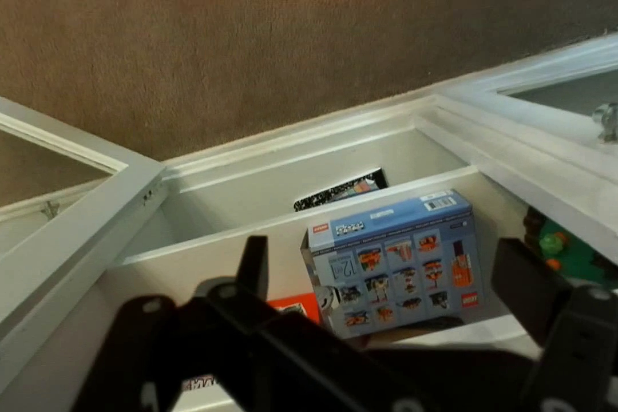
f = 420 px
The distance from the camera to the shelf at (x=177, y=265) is 56.4 centimetres.
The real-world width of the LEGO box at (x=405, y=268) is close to 20.0 centimetres.
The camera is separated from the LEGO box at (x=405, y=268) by 49.9 centimetres.
